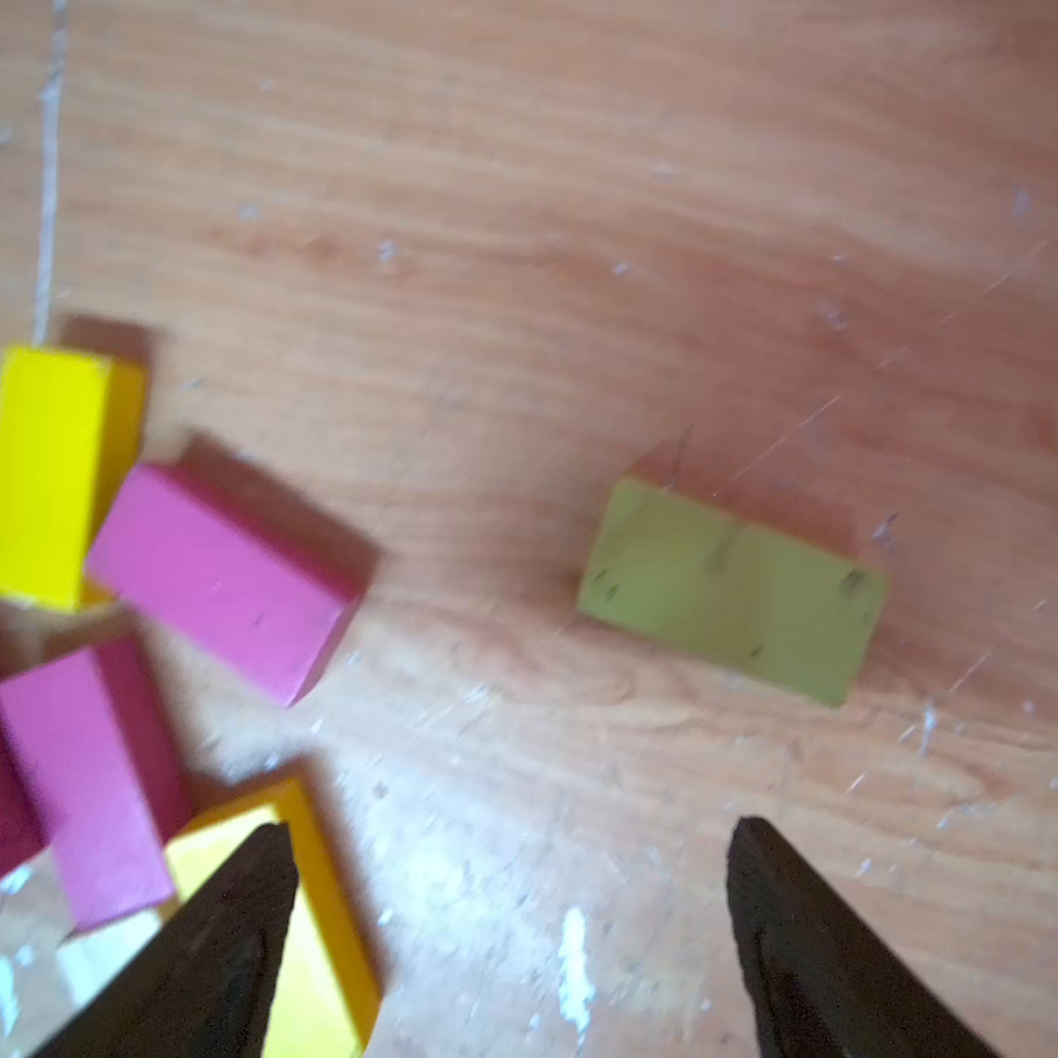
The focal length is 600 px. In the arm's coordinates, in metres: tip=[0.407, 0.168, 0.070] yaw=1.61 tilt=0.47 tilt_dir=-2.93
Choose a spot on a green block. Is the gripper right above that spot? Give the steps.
Green block: pixel (728, 592)
Going straight down, the gripper lands at: (538, 735)
Gap right in the picture ≈ 0.042 m
Gap up in the picture ≈ 0.036 m
Picture right, in the arm's axes = (cos(yaw), sin(yaw)) = (cos(1.61), sin(1.61)) = (-0.039, 0.999)
Picture up, in the arm's axes = (-sin(yaw), cos(yaw)) = (-0.999, -0.039)
Move = gap right * picture right + gap up * picture up = 0.042 * (-0.039, 0.999) + 0.036 * (-0.999, -0.039) = (-0.038, 0.041) m
Goal = tip + move = (0.407, 0.168) + (-0.038, 0.041) = (0.369, 0.209) m
Length of the move = sqrt((-0.038)^2 + 0.041^2) = 0.056 m
Lined up (within 0.02 m)? 0.056 >= 0.02, so no
